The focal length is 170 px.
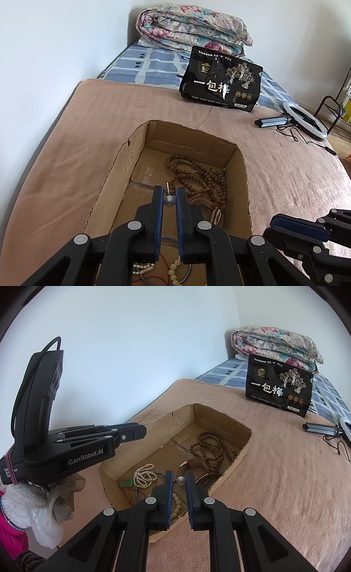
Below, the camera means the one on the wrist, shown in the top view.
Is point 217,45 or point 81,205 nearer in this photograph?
point 81,205

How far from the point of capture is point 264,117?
1.668 feet

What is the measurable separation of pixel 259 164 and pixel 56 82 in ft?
1.606

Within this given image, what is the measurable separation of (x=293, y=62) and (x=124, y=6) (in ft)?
5.668

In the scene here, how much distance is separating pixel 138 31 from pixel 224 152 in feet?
3.002

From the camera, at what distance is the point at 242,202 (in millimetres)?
212

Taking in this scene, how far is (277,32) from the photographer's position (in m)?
1.220

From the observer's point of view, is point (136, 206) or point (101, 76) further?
point (101, 76)

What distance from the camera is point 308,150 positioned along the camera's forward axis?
446mm

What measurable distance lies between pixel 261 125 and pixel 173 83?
32.2cm

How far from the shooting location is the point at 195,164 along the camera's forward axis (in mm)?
299

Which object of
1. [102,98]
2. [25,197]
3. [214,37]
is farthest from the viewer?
[214,37]

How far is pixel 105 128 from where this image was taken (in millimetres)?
333

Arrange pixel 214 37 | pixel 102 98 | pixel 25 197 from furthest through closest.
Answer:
1. pixel 214 37
2. pixel 102 98
3. pixel 25 197

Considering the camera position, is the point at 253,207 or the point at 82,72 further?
the point at 82,72

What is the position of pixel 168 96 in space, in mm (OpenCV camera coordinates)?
(-19, -130, 467)

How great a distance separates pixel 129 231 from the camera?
7.2 cm

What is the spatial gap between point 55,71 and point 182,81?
331 millimetres

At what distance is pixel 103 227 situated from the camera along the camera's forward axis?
17.4 cm

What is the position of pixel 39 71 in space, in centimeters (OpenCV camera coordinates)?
(-25.7, -14.0, 23.4)

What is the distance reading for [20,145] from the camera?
0.693ft

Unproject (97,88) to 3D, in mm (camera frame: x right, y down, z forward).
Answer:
(-209, -149, 420)

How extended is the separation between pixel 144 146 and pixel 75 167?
0.415ft
